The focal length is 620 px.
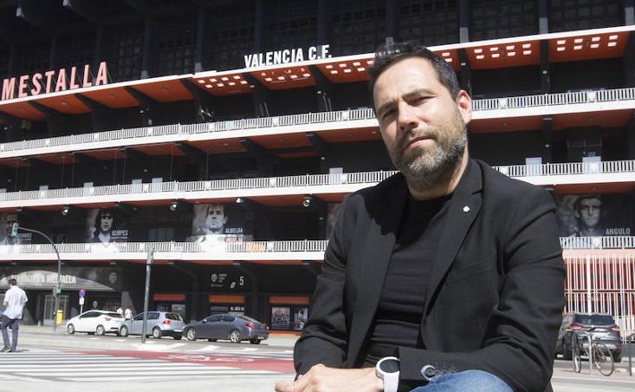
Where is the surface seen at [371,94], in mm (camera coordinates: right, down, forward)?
(220, -415, 2547)

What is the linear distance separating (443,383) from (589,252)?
2820 centimetres

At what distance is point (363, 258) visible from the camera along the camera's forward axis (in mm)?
2224

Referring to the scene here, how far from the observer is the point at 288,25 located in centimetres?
3645

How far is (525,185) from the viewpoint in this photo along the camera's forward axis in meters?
2.03

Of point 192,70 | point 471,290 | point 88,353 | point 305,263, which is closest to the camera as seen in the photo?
point 471,290

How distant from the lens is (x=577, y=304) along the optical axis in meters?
24.7

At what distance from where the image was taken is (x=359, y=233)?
2.34 metres

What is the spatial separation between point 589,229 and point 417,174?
98.3 feet

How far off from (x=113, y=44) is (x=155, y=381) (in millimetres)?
34977

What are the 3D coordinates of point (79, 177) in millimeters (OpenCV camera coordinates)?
(-15561, -1218, 40264)

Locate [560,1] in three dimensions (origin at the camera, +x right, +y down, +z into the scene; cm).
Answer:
(1227, -984, 3143)

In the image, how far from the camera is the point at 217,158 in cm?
3701

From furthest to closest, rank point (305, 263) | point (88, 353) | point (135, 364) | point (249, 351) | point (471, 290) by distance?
point (305, 263), point (249, 351), point (88, 353), point (135, 364), point (471, 290)

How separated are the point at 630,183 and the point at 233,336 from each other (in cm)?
1900

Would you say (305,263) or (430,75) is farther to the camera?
(305,263)

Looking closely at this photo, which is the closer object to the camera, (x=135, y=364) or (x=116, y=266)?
(x=135, y=364)

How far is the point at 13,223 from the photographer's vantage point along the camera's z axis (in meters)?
40.4

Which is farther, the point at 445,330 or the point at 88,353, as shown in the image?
the point at 88,353

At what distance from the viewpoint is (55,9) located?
1626 inches

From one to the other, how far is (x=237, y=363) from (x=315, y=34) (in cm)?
2446

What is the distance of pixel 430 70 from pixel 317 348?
1101 millimetres

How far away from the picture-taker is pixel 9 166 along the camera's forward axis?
140 ft
